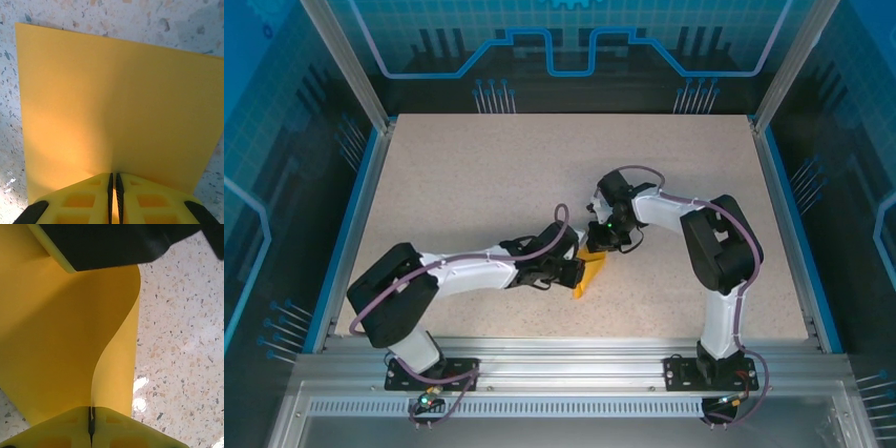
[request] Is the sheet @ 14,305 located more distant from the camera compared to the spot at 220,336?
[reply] Nope.
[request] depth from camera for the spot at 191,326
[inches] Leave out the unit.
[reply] 7
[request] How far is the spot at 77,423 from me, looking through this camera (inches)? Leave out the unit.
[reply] 3
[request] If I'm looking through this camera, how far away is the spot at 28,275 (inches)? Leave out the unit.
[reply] 5
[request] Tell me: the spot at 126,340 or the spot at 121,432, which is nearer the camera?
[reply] spot at 121,432
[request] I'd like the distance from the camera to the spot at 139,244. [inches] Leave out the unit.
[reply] 3
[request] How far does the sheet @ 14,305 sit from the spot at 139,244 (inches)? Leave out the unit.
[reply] 3
